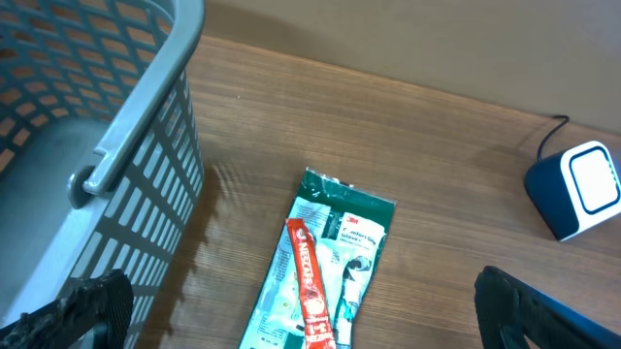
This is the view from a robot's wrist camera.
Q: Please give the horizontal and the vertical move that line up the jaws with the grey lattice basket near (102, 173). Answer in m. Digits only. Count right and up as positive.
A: [-0.099, +0.008]
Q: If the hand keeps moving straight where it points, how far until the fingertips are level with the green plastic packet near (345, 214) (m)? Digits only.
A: 0.295
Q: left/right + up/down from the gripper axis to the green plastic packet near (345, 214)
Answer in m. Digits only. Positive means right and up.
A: [+0.046, -0.167]
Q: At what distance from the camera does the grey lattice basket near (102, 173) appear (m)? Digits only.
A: 0.148
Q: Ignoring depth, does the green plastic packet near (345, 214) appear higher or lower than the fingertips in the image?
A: higher
